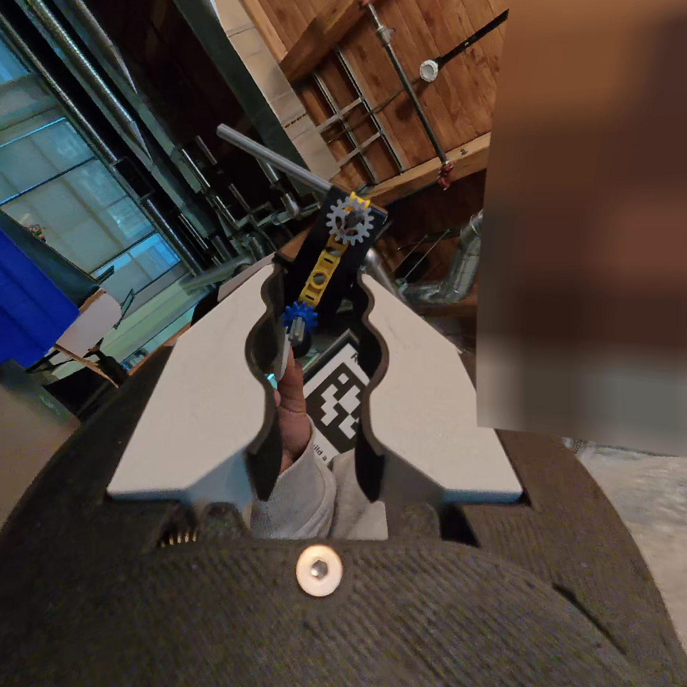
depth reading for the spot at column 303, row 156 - 2.69 m
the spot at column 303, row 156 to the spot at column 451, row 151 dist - 1.10 m
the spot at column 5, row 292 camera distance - 0.37 m
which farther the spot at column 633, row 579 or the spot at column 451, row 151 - the spot at column 451, row 151
